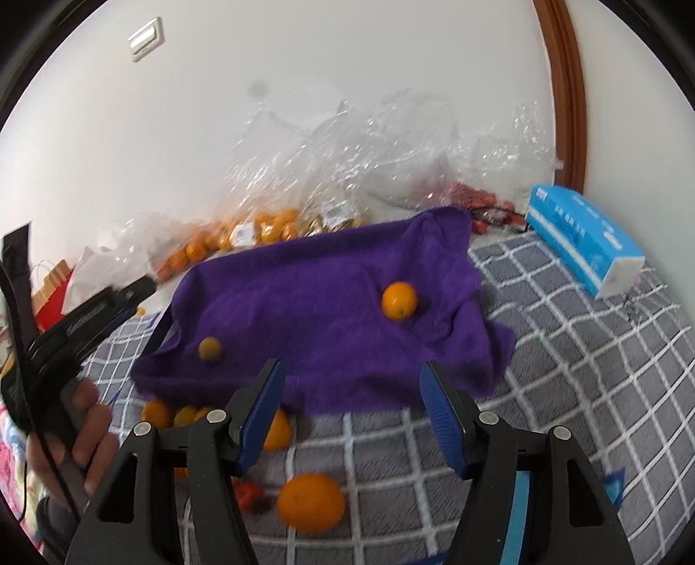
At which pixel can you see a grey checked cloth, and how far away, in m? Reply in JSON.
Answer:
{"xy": [565, 370], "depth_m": 0.147}

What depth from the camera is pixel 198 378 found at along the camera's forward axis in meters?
0.225

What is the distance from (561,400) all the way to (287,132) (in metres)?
0.448

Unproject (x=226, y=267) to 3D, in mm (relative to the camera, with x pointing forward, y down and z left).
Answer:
(340, -40, 174)

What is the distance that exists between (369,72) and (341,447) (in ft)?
1.656

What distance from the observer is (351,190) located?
337 mm

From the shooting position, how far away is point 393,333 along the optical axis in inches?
8.83

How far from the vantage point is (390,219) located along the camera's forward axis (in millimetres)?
365

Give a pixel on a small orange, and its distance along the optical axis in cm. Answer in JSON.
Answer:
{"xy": [400, 301], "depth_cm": 22.2}

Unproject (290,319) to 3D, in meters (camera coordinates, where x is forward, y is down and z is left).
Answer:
(0.268, 0.023, 0.063)

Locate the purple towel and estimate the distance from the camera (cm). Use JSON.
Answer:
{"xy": [313, 304], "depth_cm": 27.8}

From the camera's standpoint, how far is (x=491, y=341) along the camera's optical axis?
195 mm

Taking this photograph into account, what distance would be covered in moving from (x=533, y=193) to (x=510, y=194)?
0.302ft

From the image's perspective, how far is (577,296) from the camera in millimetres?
195

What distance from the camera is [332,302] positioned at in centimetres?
27.4

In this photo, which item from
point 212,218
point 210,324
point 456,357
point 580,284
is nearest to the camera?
point 456,357

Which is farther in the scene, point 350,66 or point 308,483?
point 350,66

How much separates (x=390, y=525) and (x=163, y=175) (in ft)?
2.116

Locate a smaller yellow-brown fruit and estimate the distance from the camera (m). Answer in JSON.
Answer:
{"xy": [210, 348], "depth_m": 0.231}

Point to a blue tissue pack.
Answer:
(584, 244)

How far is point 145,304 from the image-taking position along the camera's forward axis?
0.369 meters

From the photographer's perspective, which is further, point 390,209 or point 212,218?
point 212,218
